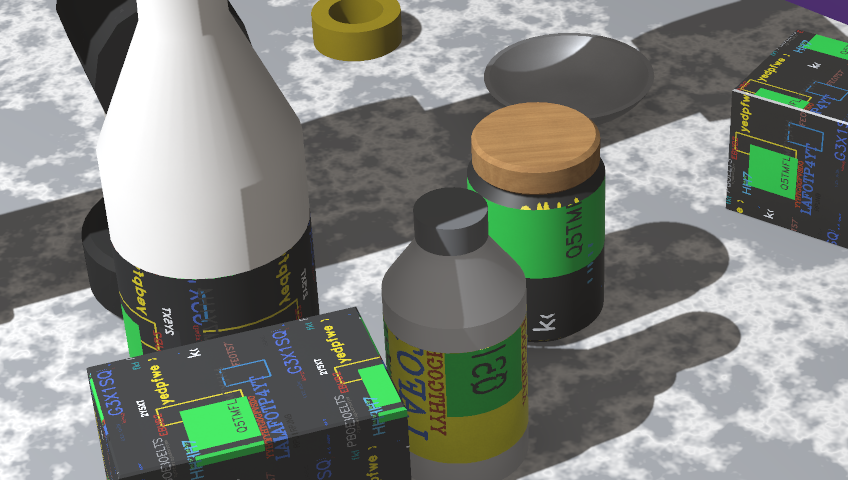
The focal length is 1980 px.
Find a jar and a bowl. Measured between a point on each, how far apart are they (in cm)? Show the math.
Jar: at (546, 209), depth: about 87.2 cm
Bowl: at (571, 74), depth: about 111.0 cm
Offset across the image: about 8.4 cm
Depth offset = 111.0 - 87.2 = 23.8 cm
Total distance = sqrt(offset across the image^2 + depth offset^2) = sqrt(8.4^2 + 23.8^2) = 25.2 cm
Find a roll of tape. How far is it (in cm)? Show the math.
Location: (356, 28)
Edges: (312, 31), (401, 31)
Span in the image = 401 - 312 = 89 px
True span: about 5.1 cm
Depth = focal length * true span / span in the image = 1980 * 5.1 / 89 = 113.5 cm
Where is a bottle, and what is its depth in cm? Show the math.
Location: (458, 342)
Edges: (384, 335), (526, 332)
Span in the image = sqrt((526 - 384)^2 + (335 - 332)^2) = 142 px
True span: about 5.8 cm
Depth = focal length * true span / span in the image = 1980 * 5.8 / 142 = 80.9 cm
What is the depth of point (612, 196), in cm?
101.8
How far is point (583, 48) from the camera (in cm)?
111.5
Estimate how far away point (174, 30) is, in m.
0.69
